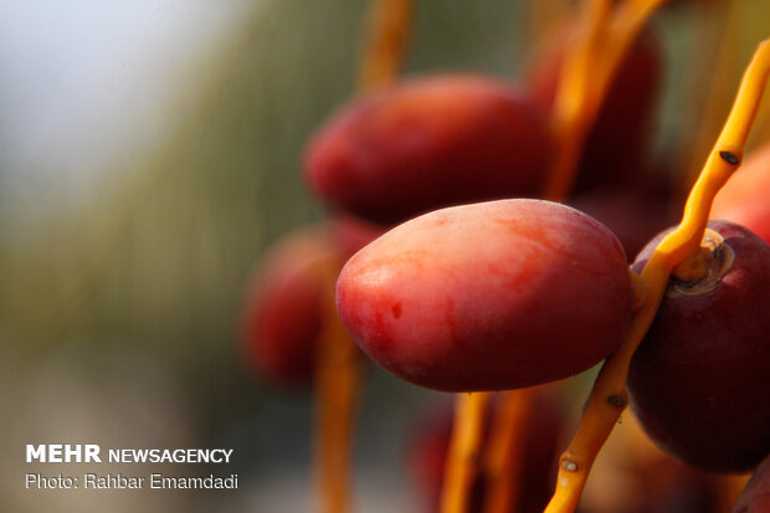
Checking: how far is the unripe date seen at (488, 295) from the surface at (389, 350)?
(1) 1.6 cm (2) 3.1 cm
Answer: (1) 1.6 cm
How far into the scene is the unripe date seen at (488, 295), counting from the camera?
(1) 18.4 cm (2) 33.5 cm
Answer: (1) 18.4 cm
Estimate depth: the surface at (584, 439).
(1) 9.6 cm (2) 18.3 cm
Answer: (2) 18.3 cm
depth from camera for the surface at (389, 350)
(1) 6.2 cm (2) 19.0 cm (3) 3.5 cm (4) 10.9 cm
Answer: (2) 19.0 cm
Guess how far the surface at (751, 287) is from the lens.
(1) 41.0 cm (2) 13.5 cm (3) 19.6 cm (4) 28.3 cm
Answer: (3) 19.6 cm
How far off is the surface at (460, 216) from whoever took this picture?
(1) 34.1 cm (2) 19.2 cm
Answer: (2) 19.2 cm
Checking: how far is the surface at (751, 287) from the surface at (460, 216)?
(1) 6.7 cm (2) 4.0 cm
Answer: (2) 4.0 cm
